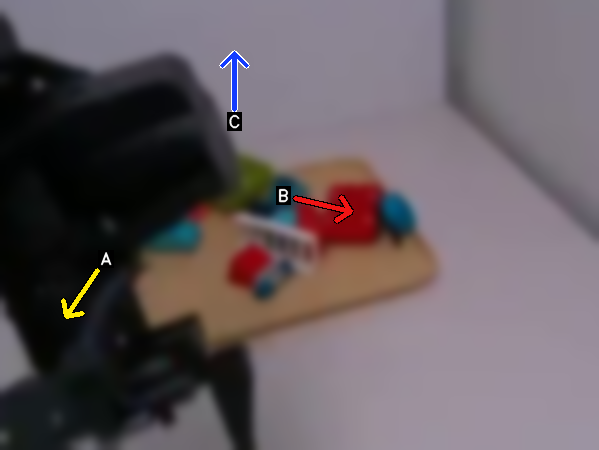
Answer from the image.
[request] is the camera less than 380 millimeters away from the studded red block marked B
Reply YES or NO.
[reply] NO
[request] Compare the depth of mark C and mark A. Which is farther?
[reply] mark C
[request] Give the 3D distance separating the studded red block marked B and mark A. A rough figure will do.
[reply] 394 millimeters
